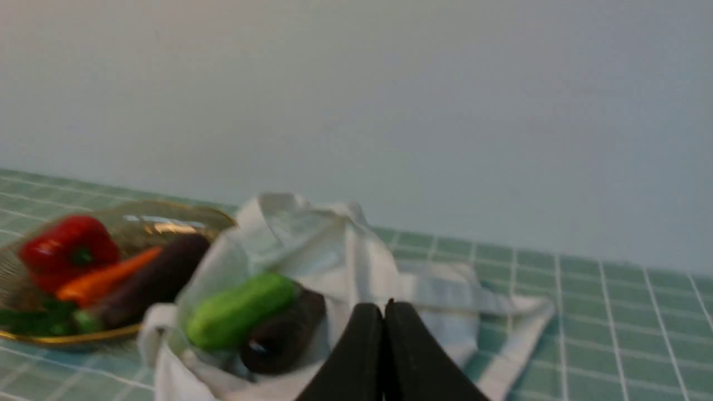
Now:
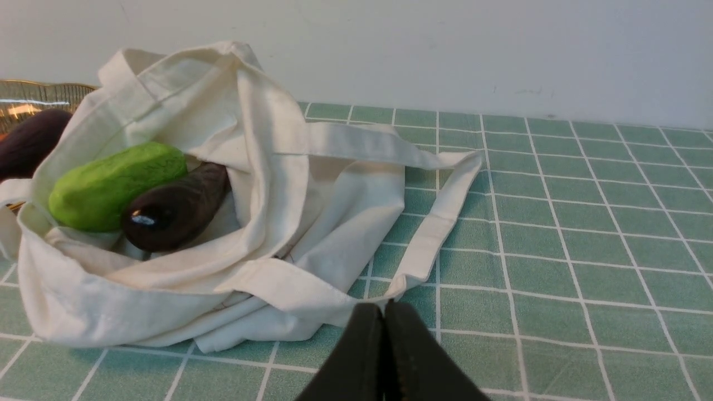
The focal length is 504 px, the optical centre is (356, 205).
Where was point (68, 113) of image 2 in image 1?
[205, 240]
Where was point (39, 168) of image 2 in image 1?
[183, 297]
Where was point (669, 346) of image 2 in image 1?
out of view
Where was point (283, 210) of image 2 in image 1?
hidden
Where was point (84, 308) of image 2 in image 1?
out of view
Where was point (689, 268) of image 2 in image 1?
out of view
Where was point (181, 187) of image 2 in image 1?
[291, 318]
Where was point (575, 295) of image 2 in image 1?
out of view
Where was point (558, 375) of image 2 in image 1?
on the gripper
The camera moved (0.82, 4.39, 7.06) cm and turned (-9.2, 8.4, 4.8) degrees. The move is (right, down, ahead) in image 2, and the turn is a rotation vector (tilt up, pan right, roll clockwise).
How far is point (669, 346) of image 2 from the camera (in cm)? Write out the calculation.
In image 1: out of view, so can't triangulate
Depth ≈ 32.0 cm
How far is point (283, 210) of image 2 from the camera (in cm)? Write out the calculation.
In image 1: hidden, so can't triangulate
Depth ≈ 32.0 cm
